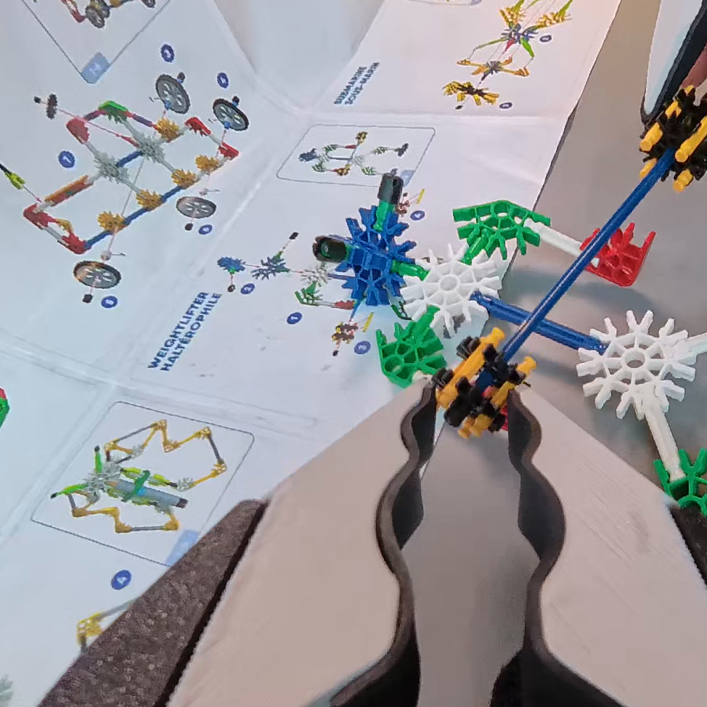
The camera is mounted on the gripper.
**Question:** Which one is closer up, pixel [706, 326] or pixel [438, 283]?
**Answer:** The closer one is pixel [706, 326].

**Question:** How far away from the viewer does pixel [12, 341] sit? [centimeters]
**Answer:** Its depth is about 28.6 centimeters.

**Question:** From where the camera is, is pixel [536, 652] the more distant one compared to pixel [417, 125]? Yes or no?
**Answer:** No

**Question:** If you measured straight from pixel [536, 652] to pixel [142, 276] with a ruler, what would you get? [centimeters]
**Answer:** Roughly 27.1 centimeters.

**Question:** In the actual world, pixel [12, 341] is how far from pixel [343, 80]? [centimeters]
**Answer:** About 22.2 centimeters apart.

